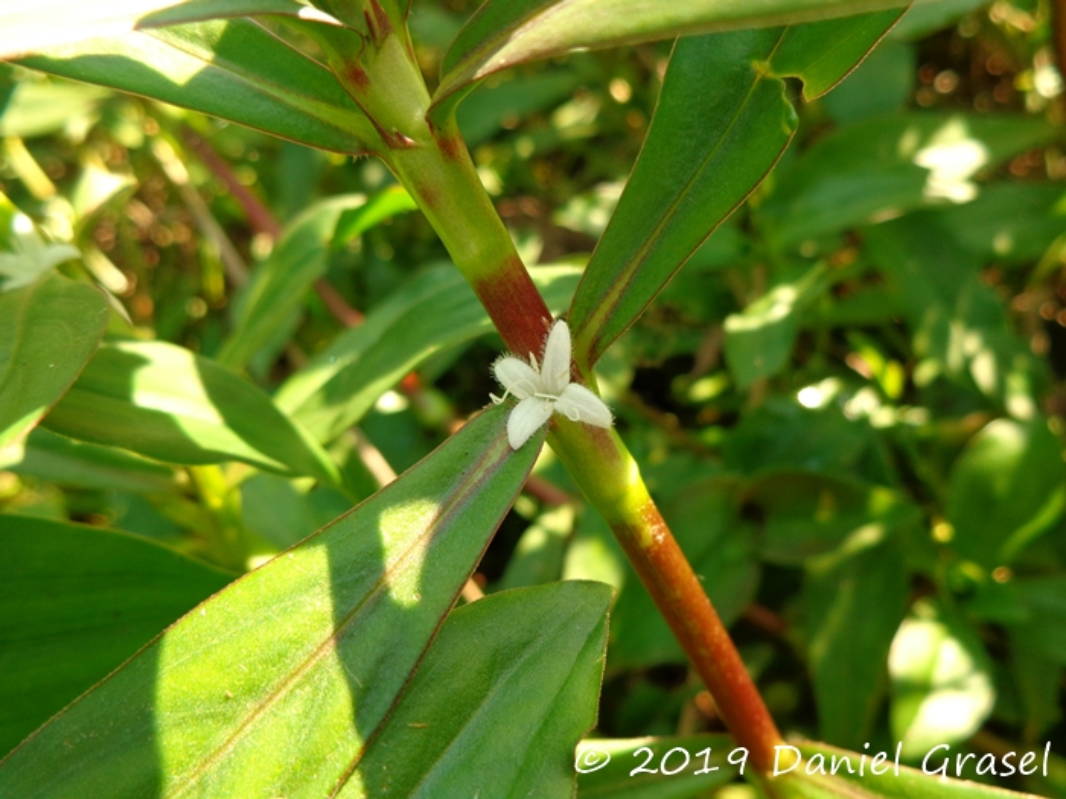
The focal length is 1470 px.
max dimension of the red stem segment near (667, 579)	4cm
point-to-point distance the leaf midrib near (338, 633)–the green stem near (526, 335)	3cm
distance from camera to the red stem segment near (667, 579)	13cm
